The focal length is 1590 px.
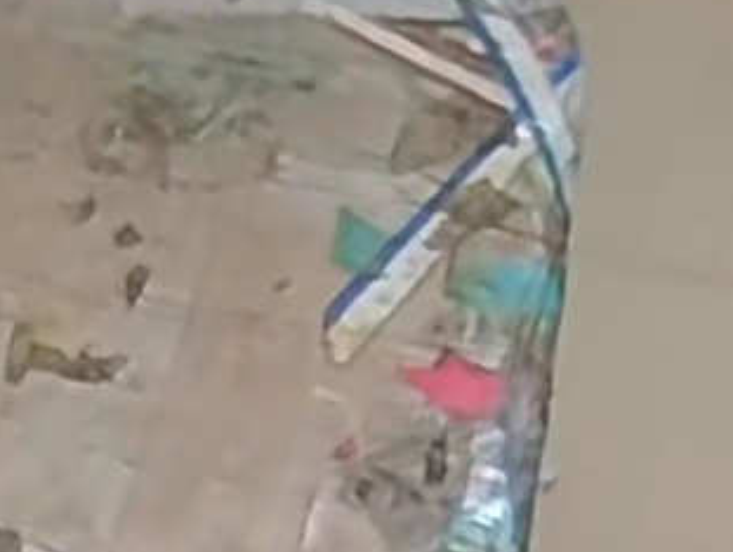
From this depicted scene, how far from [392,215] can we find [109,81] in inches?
4.77

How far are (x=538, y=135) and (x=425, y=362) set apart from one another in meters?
0.118

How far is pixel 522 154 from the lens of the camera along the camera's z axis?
0.541 m

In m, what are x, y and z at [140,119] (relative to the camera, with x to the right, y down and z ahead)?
(-0.078, -0.054, 0.545)

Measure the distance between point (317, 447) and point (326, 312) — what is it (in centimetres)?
5.2

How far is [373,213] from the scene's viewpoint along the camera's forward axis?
0.519 m

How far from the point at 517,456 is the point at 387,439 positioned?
37 mm

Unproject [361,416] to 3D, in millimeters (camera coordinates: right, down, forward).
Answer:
(-1, 40, 457)

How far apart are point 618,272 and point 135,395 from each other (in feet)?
4.245

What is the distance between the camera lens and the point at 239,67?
567mm

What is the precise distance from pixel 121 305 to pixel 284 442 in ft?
0.234

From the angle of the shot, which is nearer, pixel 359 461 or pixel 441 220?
pixel 359 461

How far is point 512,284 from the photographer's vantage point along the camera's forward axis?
0.499 metres

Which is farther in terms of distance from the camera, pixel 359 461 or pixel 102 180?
pixel 102 180

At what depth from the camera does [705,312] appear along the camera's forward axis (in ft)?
5.424

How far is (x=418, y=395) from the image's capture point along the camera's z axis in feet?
1.519

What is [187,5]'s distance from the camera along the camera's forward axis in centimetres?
59.7

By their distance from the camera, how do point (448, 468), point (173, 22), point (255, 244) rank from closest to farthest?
point (448, 468), point (255, 244), point (173, 22)

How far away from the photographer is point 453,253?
19.97 inches

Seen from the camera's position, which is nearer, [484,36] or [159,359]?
[159,359]

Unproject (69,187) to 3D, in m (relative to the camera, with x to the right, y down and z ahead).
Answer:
(-0.098, -0.029, 0.519)

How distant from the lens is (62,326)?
1.565ft

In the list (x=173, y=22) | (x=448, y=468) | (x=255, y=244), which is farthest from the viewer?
(x=173, y=22)
